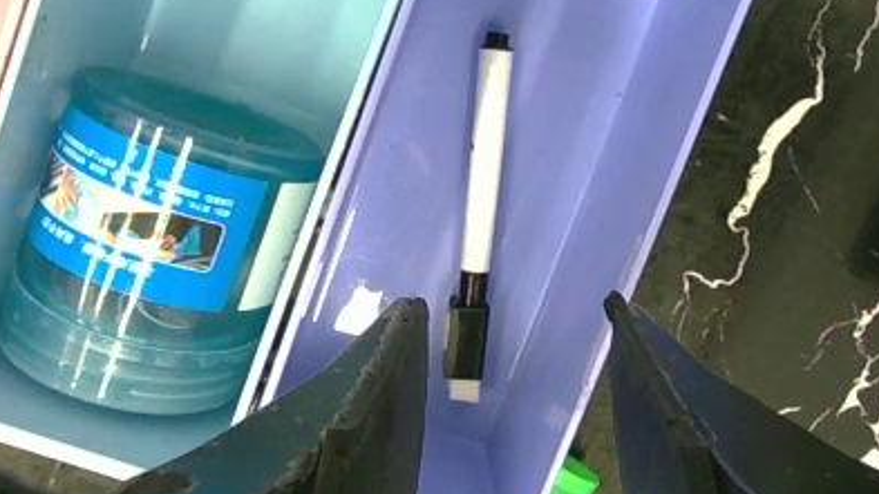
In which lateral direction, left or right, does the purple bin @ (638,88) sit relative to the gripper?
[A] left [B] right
B
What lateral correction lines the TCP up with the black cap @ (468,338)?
0.015 metres left
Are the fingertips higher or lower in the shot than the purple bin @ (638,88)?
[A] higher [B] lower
B
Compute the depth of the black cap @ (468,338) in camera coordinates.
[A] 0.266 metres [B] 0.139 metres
A
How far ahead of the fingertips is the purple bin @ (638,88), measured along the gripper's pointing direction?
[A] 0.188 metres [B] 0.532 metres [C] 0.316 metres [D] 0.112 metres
D
